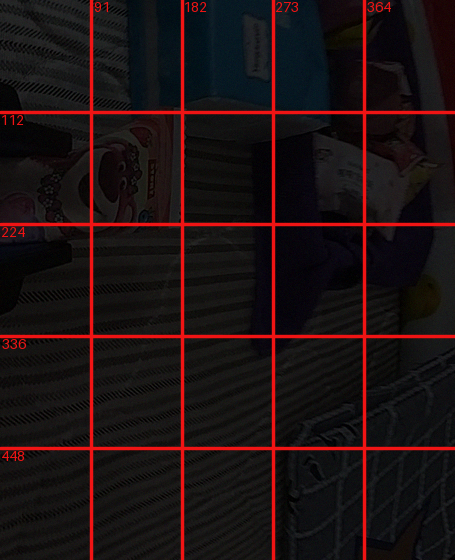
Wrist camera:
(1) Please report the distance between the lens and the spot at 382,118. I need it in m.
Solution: 0.271 metres
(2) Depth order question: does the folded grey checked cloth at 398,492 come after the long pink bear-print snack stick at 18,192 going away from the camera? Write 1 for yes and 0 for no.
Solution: 1
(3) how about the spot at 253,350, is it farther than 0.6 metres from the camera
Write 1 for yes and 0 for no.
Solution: 0
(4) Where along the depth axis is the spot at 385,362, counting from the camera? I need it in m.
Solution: 0.410 metres
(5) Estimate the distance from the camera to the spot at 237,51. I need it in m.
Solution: 0.161 metres
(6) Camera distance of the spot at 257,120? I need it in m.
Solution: 0.194 metres
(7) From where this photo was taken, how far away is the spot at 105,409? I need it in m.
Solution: 0.195 metres
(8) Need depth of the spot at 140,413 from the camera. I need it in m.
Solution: 0.209 metres
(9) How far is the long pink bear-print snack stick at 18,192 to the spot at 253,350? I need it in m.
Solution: 0.188 metres
